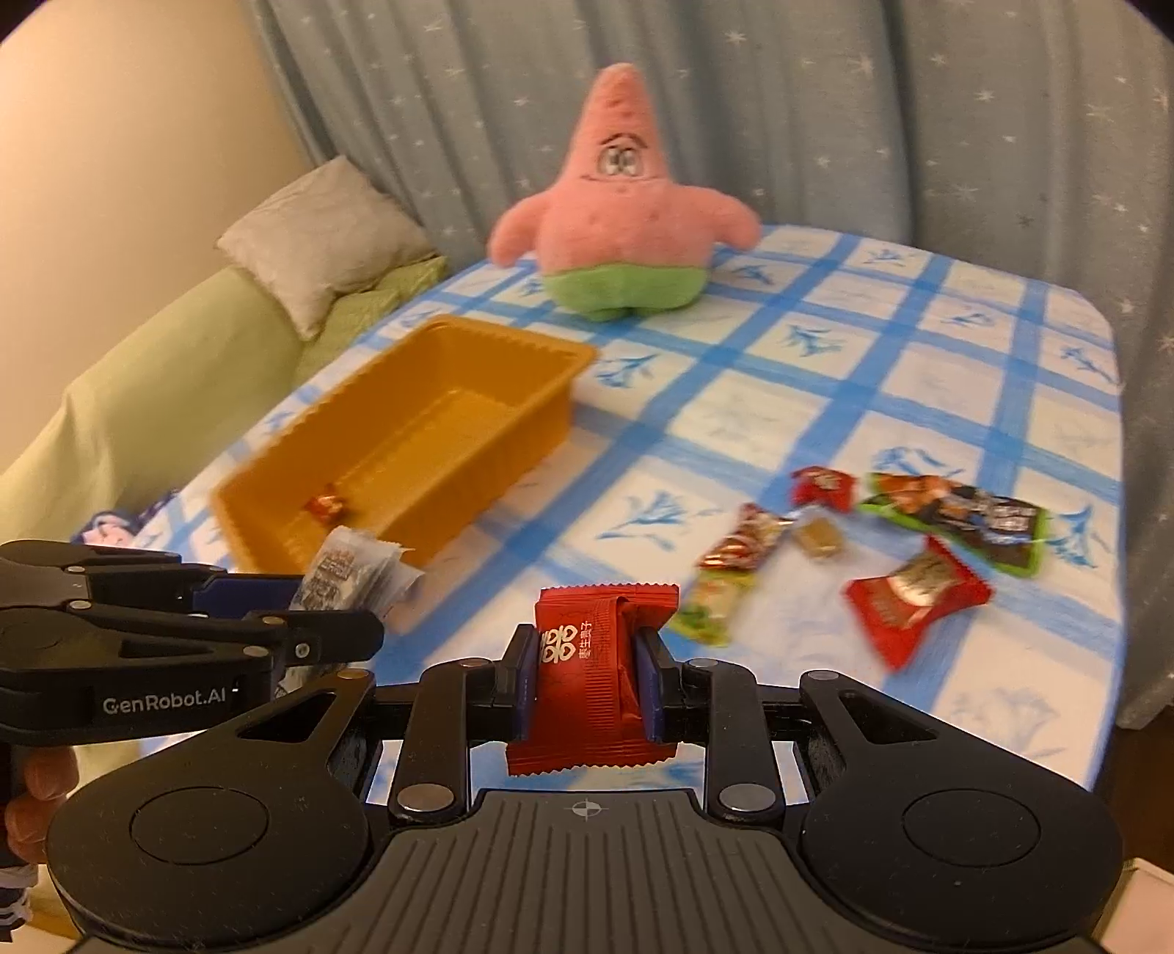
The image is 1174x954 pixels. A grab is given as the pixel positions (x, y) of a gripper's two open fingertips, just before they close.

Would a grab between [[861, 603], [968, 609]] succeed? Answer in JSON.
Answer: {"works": false, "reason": "too_narrow"}

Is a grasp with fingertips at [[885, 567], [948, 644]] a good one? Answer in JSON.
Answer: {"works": true}

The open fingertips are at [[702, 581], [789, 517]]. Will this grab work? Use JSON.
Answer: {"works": false, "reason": "slips"}

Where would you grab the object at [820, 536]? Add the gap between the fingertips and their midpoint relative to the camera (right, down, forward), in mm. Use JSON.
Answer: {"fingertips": [[704, 521], [791, 593]], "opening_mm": 69, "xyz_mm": [85, 25, 283]}

